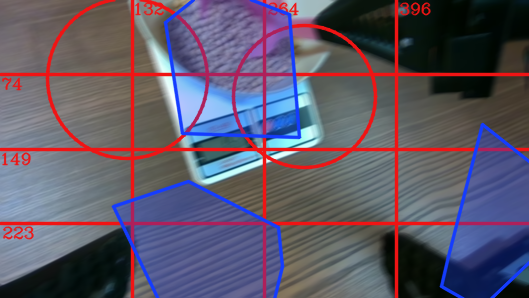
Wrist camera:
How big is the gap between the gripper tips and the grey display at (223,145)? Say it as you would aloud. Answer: Twenty centimetres.
